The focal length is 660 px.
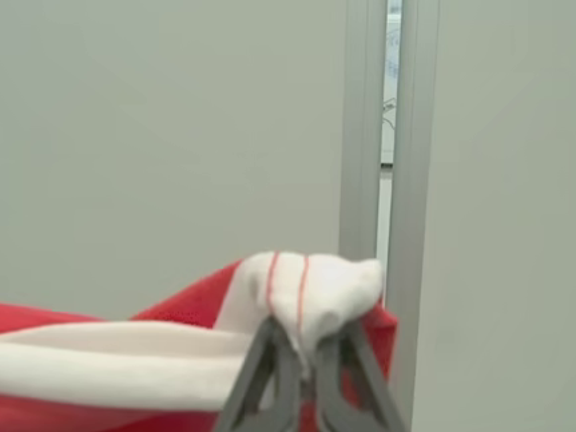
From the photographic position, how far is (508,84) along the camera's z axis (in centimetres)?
48.5

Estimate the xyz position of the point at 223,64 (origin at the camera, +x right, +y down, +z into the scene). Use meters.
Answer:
(-0.049, -0.115, 0.523)

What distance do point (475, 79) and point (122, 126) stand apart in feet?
0.900

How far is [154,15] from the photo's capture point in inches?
20.83

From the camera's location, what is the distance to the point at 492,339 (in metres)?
0.500

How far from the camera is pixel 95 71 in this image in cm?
54.2

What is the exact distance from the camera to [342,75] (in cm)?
50.9

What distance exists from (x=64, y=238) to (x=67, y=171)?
5.6 cm

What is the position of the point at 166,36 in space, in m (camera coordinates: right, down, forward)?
(-0.094, -0.138, 0.529)

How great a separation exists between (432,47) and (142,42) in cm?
22.3

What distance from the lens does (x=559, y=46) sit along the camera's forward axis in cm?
47.7

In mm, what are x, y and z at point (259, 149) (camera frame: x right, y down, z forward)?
(-21, -51, 524)

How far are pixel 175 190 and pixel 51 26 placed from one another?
16.5cm

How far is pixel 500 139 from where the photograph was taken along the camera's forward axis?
488 mm

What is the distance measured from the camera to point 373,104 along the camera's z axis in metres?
0.506

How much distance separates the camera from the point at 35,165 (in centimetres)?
55.7

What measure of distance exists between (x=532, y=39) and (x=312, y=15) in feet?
0.522
